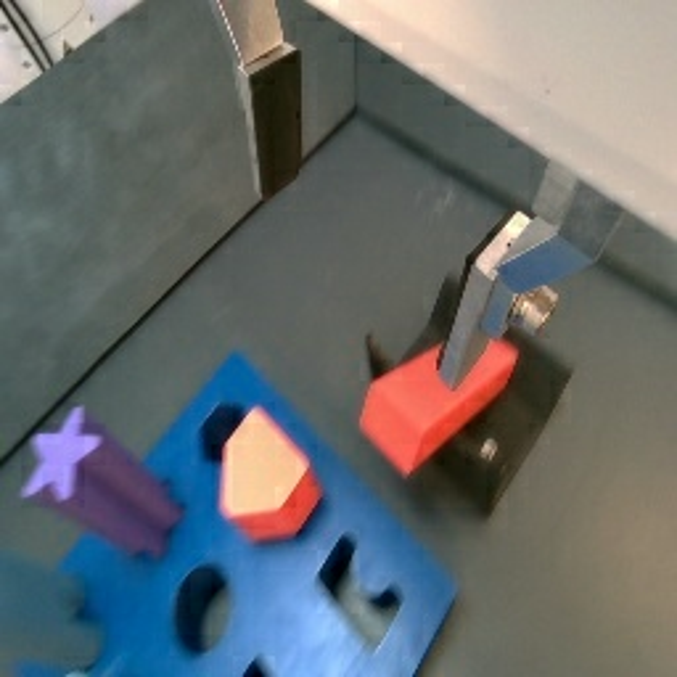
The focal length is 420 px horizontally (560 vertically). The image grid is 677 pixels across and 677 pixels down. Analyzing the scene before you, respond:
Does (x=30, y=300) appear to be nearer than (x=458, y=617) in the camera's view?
No

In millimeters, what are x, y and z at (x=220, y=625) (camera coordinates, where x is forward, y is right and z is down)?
(309, -82, 160)

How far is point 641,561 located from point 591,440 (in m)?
0.070

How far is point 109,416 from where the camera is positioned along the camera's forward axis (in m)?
0.426

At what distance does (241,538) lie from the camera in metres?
0.295

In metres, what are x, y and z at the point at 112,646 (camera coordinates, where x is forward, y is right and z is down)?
(0.280, -0.149, 0.156)

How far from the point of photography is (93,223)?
0.446 m

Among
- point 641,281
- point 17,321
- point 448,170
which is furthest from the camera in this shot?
point 448,170

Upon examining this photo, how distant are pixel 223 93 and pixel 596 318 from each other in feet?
1.442

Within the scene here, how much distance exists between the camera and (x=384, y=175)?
505 mm

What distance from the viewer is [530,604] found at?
0.945 feet

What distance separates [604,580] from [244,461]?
0.256 meters

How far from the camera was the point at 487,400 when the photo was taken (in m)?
0.317

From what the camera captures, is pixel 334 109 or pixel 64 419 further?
pixel 334 109

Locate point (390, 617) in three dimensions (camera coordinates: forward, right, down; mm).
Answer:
(296, 43, 149)

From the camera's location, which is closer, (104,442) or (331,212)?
(104,442)

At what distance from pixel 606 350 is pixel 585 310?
34 millimetres

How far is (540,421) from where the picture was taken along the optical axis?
1.098ft

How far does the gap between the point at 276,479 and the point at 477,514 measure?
0.166 meters

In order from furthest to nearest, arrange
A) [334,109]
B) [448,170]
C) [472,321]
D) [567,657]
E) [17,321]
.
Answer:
[334,109] → [448,170] → [17,321] → [567,657] → [472,321]

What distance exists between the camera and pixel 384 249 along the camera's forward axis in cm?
45.5

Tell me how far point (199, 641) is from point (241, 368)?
6.25 inches

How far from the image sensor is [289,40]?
519 mm
